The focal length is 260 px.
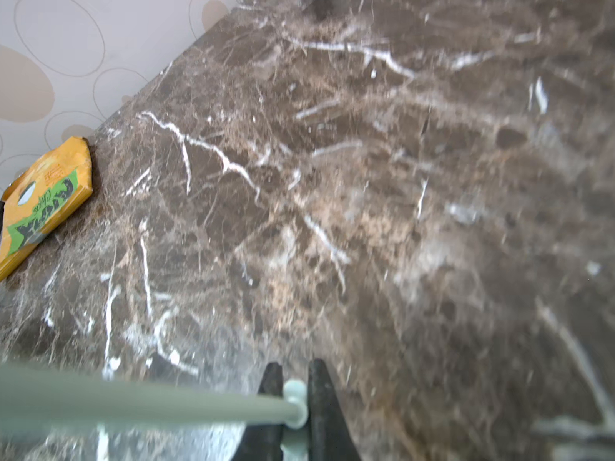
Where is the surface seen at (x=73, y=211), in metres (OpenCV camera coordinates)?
(-0.293, -0.022, 0.310)

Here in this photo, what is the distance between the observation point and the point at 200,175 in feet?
0.84

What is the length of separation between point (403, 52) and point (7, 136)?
616 millimetres

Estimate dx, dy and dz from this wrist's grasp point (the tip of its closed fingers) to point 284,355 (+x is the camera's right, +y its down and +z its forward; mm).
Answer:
(-8, 19, 56)

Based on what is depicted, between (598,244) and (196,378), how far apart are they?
22.4 cm

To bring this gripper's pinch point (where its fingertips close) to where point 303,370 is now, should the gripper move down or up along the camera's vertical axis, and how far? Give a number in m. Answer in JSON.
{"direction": "down", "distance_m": 0.023}

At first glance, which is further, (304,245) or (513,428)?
(304,245)

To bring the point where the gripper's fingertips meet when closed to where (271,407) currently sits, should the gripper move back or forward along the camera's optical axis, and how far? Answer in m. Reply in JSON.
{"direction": "back", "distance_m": 0.030}

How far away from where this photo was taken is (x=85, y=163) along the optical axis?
34.9cm

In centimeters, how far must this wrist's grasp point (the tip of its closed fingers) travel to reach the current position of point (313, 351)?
5.4

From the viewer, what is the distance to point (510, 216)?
0.14m

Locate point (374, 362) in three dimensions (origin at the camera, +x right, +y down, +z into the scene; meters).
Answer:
(0.034, 0.063, 0.135)

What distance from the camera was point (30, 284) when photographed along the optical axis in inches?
11.06

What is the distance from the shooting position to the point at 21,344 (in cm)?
24.0

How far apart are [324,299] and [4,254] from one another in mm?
435

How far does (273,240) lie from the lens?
0.622ft

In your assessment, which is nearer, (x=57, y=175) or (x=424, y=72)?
(x=424, y=72)

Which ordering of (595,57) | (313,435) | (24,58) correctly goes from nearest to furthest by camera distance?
(313,435) < (595,57) < (24,58)

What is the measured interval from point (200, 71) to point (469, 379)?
0.44m

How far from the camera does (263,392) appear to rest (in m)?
0.08

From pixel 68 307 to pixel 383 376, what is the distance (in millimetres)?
290

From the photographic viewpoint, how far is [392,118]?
0.660 feet

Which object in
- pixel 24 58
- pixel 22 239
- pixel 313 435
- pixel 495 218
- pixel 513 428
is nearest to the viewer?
pixel 313 435

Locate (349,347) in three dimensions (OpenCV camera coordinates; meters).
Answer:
(0.022, 0.059, 0.141)

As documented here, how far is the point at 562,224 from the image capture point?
0.438 feet

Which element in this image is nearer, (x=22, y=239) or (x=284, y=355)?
(x=284, y=355)

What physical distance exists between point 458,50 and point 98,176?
43.2cm
